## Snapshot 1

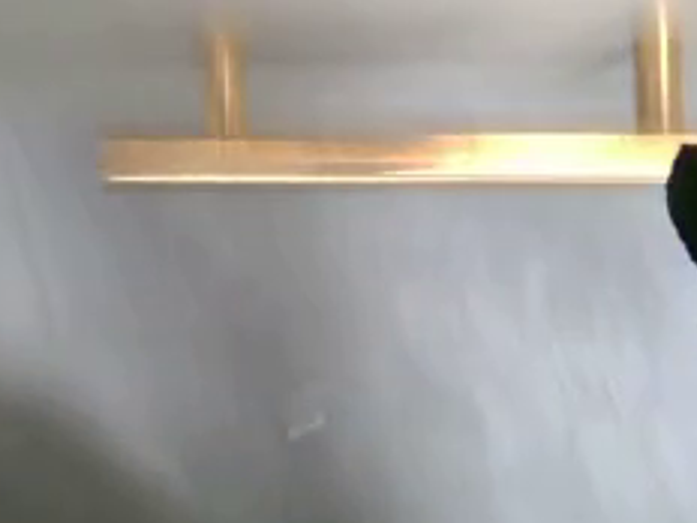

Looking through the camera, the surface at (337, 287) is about 30 cm away.
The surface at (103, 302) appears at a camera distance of 29 cm.
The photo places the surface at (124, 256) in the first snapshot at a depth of 29 cm.
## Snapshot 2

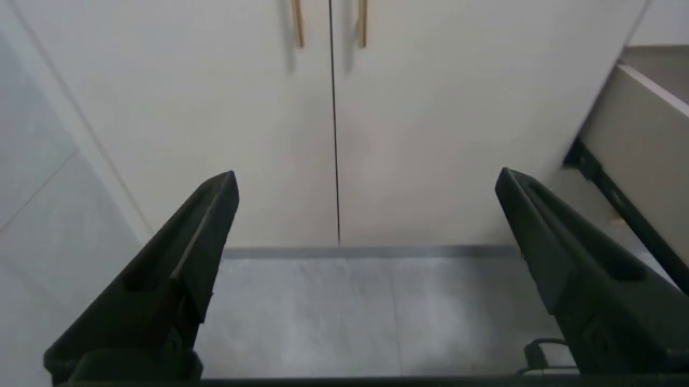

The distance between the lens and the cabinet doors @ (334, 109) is 57 cm.
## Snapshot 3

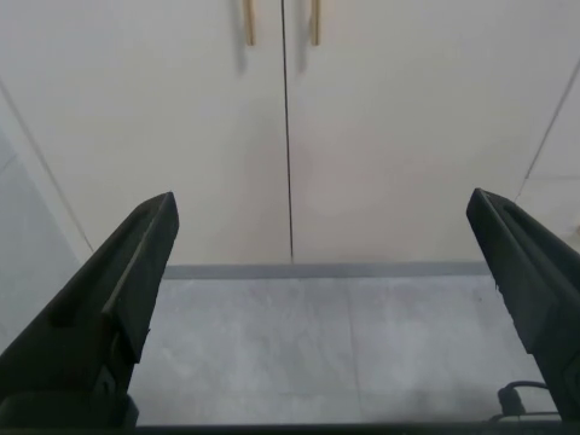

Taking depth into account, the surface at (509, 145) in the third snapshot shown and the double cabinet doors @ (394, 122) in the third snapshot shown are 21 cm apart.
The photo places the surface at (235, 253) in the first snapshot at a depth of 29 cm.
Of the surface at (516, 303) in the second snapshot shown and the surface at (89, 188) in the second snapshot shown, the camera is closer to the surface at (89, 188) in the second snapshot shown.
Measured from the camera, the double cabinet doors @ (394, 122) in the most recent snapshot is 62 cm away.
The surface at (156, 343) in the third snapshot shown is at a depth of 86 cm.
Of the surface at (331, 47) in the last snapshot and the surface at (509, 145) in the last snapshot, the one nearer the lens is the surface at (331, 47) in the last snapshot.
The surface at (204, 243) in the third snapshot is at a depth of 81 cm.
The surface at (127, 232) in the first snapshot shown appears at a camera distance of 29 cm.
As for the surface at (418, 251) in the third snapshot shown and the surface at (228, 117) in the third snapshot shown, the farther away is the surface at (418, 251) in the third snapshot shown.
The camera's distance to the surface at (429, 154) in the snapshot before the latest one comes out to 63 cm.
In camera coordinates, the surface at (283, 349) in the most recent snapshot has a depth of 85 cm.
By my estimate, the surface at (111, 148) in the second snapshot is 60 cm from the camera.
